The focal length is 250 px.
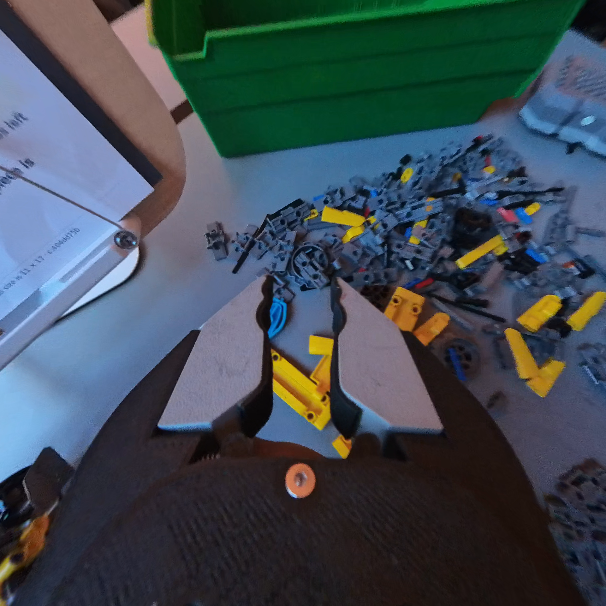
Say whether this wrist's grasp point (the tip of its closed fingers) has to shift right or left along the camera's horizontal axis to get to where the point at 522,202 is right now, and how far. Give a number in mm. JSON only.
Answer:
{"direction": "right", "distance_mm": 197}

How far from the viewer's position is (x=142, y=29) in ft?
0.996

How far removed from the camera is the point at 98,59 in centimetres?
13.0

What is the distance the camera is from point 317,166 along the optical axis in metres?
0.252

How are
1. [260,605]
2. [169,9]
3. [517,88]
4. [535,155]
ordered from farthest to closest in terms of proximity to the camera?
1. [535,155]
2. [517,88]
3. [169,9]
4. [260,605]

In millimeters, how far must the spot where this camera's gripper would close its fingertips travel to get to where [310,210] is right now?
112

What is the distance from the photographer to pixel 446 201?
225 mm

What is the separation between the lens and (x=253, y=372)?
0.252 ft

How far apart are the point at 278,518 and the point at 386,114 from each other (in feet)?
0.965

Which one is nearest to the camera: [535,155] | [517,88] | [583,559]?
[583,559]

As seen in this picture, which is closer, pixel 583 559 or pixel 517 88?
pixel 583 559

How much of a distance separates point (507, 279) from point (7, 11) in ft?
1.110

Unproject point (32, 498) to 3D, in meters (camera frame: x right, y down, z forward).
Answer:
(-0.153, 0.110, 0.143)

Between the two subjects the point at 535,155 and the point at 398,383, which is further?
the point at 535,155

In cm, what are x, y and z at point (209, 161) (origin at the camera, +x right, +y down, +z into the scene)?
(-9.5, -14.2, 25.6)

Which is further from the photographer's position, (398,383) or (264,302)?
(264,302)

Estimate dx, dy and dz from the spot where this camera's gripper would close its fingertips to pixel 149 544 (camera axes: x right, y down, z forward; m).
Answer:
(-0.025, 0.055, -0.110)

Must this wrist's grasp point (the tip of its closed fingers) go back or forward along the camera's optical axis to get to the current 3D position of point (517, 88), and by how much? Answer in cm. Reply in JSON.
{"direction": "forward", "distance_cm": 7.5}

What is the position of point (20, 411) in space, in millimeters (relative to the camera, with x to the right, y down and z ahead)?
(-223, 86, 201)

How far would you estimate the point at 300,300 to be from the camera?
22.0cm

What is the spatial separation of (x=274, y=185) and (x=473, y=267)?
0.198 m

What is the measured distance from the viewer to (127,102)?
0.144m

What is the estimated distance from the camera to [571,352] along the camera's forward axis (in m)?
0.204

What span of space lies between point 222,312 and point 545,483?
25.5 centimetres

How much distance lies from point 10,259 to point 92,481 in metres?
0.150

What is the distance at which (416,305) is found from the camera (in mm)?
201

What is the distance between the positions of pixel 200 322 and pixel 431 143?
0.930 feet
